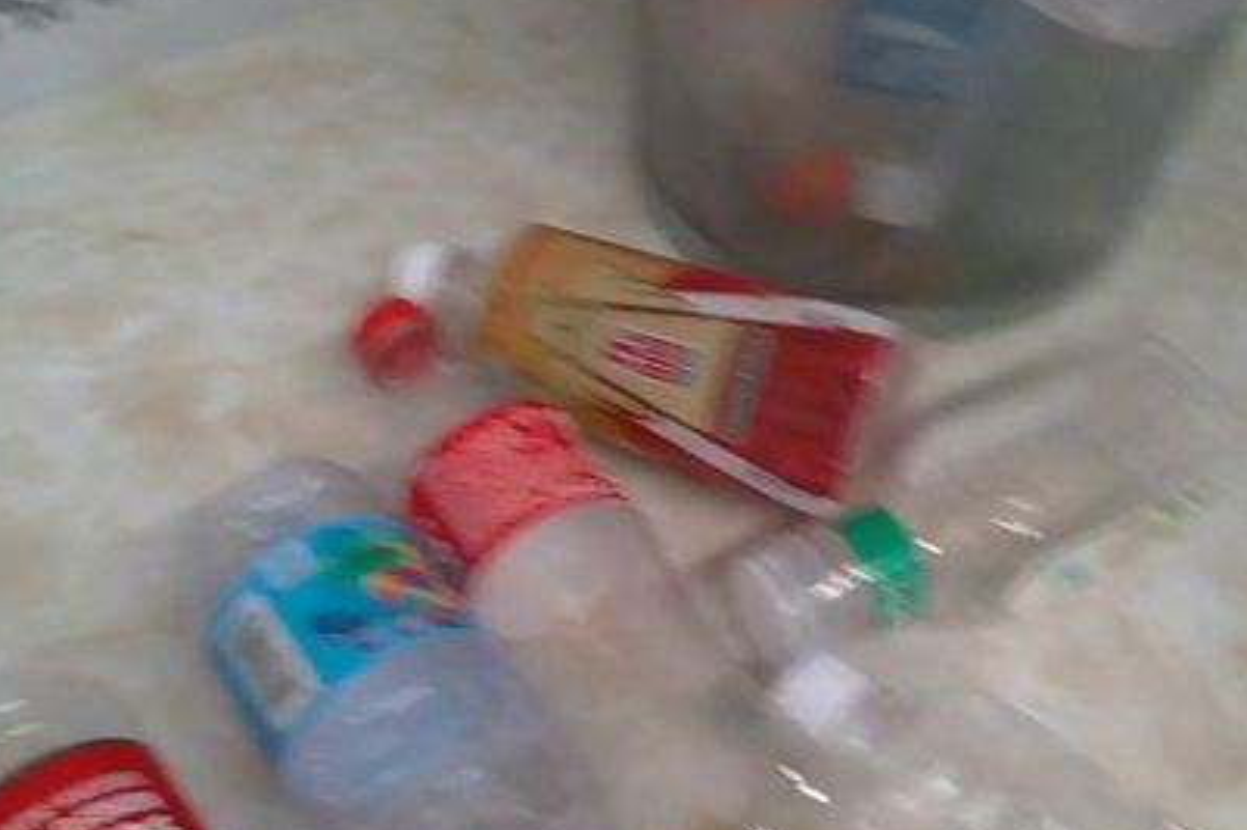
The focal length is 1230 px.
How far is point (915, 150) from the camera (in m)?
0.402
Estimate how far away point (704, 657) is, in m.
0.397
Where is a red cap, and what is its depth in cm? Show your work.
Pixel: (399, 334)
Opposite edges: (363, 373), (425, 311)
Size in the image = √((425 - 363)² + (373 - 311)²) = 88 px
Real size ≈ 3.0 cm
Distance = focal length × real size / size in the image = 1230 × 3.0 / 88 = 41.9 cm
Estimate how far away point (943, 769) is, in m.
0.371
